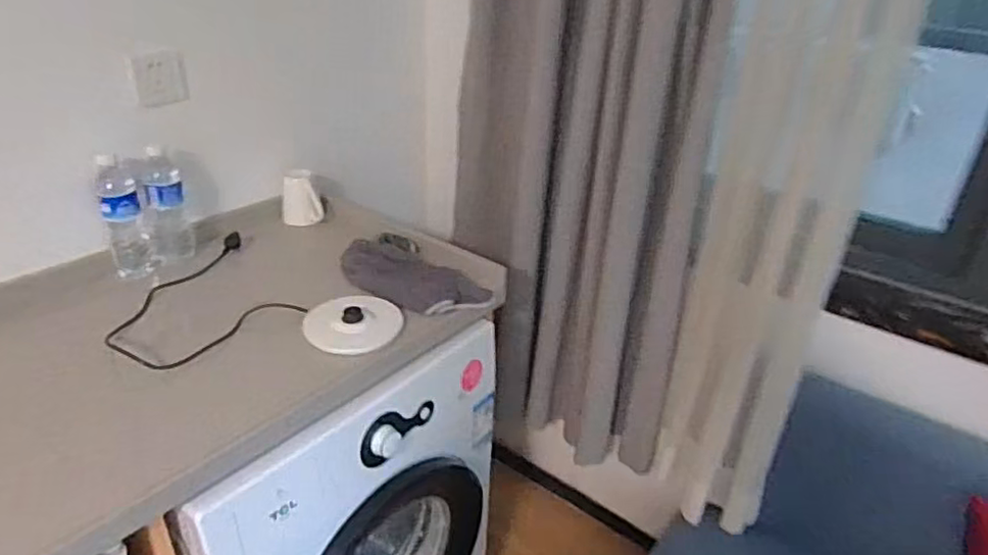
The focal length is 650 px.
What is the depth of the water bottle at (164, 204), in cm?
114.0
